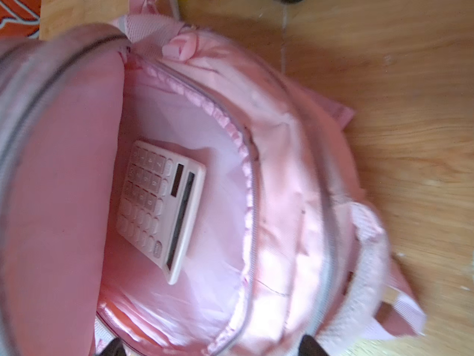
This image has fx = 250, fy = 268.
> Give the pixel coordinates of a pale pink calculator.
(161, 209)
